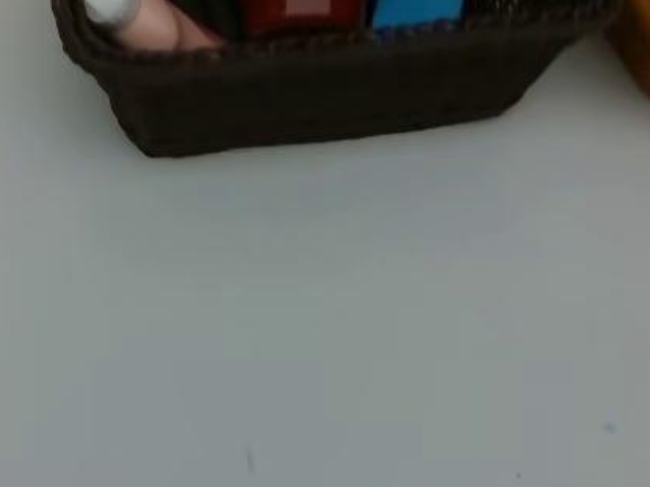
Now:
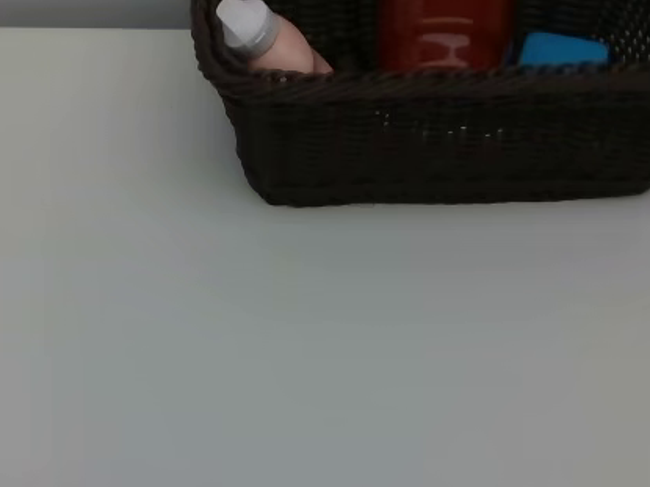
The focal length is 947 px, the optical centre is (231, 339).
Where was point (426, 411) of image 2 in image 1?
[311, 365]
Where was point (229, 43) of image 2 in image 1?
[91, 18]
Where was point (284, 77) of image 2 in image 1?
[151, 57]
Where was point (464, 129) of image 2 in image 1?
[329, 86]
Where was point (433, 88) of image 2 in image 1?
[296, 60]
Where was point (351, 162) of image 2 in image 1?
[226, 120]
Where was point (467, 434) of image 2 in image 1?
[348, 384]
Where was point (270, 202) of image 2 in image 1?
[150, 155]
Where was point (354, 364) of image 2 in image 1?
[244, 324]
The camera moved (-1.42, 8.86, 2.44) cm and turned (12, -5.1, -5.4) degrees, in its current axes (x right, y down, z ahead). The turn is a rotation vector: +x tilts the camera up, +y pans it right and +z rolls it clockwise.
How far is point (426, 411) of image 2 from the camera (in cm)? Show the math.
In image 1: (311, 365)
Lens distortion: small
Corrected for the turn = (311, 365) rotated by (-12, 5.1, 5.4) degrees = (388, 581)
Shift in y = 581 - 411 = 170 px
Pixels from centre = 581 - 339 = 242 px
Depth = (focal length * move down - pixels from centre * move ahead) / shift = (947 * 8.86 - 242 * 2.44) / 170 = (8390.42 - 590.48) / 170 = 7799.94 / 170 = 45.9 cm
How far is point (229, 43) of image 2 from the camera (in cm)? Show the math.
In image 1: (91, 18)
Lens distortion: small
Corrected for the turn = (91, 18) rotated by (-12, 5.1, 5.4) degrees = (201, 222)
Shift in y = 222 - 43 = 179 px
Pixels from centre = 222 - 339 = -117 px
Depth = (focal length * move down - pixels from centre * move ahead) / shift = (947 * 8.86 - (-117) * 2.44) / 179 = (8390.42 - (-285.48)) / 179 = 8675.9 / 179 = 48.5 cm
